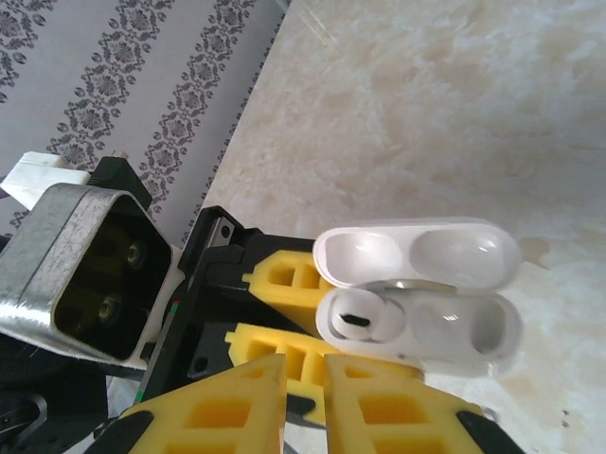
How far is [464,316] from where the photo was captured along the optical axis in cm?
10.6

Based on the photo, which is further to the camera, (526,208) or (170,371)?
(526,208)

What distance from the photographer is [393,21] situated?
52.6cm

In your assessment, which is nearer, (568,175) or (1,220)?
(568,175)

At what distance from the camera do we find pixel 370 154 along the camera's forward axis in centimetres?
47.5

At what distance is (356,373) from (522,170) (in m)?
0.350

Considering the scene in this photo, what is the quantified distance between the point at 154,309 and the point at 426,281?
9.9cm

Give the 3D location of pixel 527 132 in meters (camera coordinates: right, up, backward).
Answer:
(0.221, 0.096, -0.362)

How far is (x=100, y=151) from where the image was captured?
60.2 centimetres

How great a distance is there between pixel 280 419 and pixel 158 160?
0.669 meters

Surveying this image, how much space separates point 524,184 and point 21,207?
25.73 inches

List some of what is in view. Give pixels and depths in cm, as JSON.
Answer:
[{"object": "open white plastic case", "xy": [464, 331], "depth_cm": 10.5}]

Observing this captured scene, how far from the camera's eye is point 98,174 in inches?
4.71

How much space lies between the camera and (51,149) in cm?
55.4

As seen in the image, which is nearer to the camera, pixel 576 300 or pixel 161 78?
pixel 576 300

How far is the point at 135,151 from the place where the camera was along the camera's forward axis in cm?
64.1

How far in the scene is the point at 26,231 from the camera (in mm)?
97

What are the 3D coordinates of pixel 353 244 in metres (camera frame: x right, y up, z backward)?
(0.016, -0.004, -0.118)
